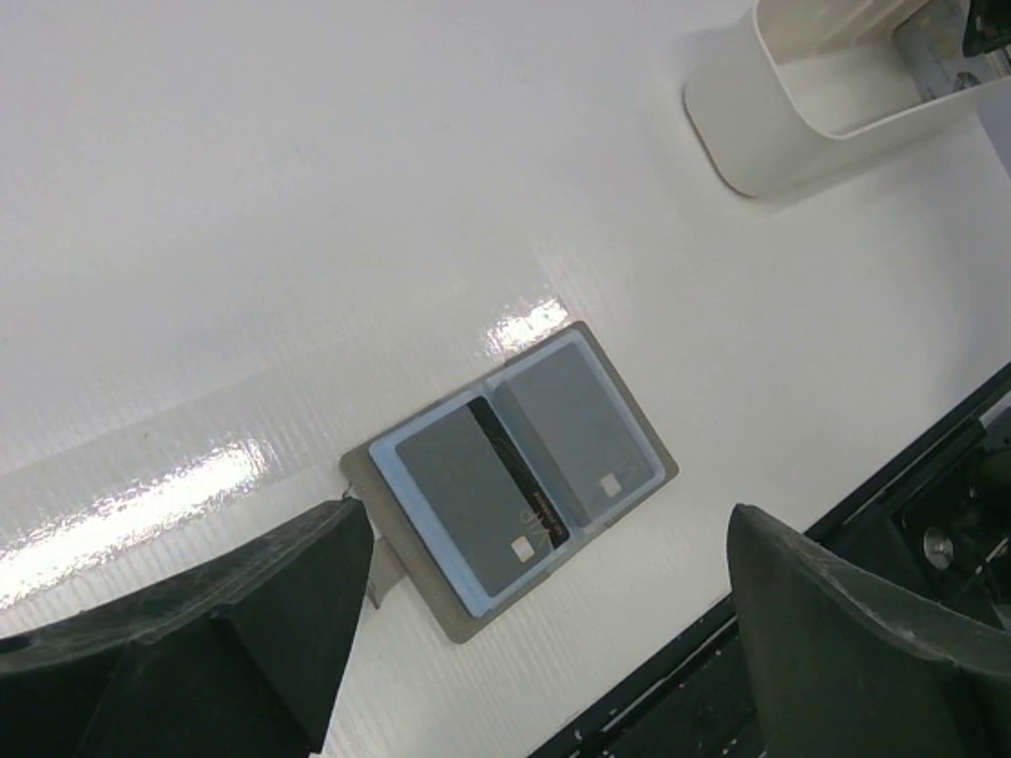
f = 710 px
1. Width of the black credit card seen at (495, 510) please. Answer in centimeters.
5 centimeters
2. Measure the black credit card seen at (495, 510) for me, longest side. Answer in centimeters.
8 centimeters
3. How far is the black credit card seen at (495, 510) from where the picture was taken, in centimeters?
34 centimeters
